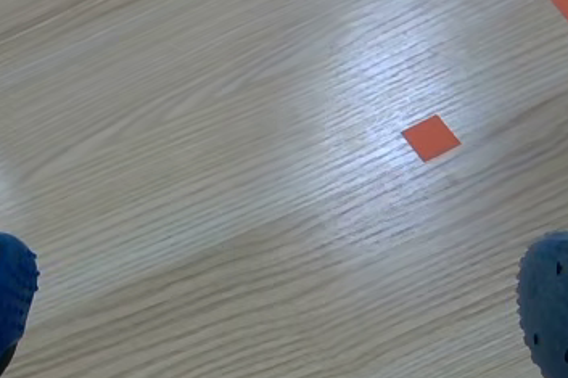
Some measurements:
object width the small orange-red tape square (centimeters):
2.0
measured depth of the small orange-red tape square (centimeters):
30.5
